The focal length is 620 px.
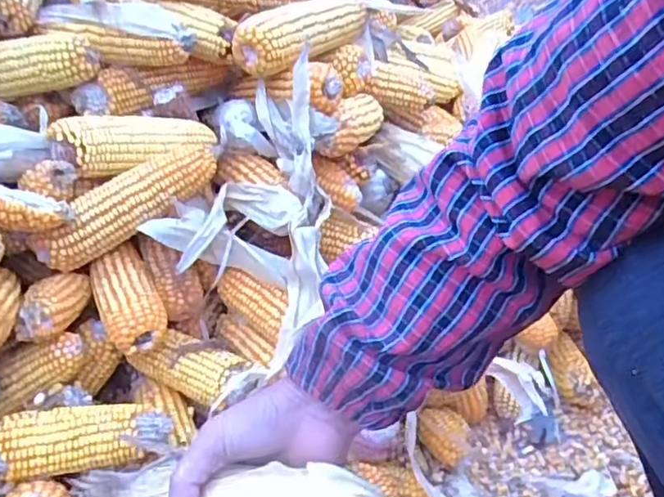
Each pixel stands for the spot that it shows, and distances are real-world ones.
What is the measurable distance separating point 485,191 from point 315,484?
0.625ft

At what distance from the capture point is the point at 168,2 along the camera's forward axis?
0.561 metres

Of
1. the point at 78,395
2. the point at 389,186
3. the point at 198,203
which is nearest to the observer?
the point at 78,395

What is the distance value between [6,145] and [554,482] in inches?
23.38

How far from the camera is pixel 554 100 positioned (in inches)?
10.96

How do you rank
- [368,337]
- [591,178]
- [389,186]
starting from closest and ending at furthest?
1. [591,178]
2. [368,337]
3. [389,186]

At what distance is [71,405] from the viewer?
0.514m

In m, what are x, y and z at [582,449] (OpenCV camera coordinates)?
(0.267, 0.214, 0.662)

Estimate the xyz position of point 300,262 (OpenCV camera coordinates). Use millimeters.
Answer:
(-28, 13, 550)

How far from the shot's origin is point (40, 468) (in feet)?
1.558

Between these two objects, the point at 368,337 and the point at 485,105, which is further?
the point at 368,337

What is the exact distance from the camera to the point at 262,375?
521 millimetres

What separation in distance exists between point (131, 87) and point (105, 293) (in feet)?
0.630

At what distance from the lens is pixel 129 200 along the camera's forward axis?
1.751 ft

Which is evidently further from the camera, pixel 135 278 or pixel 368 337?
pixel 135 278

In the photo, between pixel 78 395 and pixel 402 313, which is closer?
pixel 402 313

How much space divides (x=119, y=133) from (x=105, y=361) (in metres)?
0.202

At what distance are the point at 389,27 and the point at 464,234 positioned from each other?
510 mm

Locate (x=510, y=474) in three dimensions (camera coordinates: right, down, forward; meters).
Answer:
(0.185, 0.234, 0.645)

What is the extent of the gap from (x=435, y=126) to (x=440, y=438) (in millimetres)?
342

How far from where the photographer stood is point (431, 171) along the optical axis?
35.9cm

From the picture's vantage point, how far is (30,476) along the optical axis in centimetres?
47.6

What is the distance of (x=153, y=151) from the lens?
0.557 meters
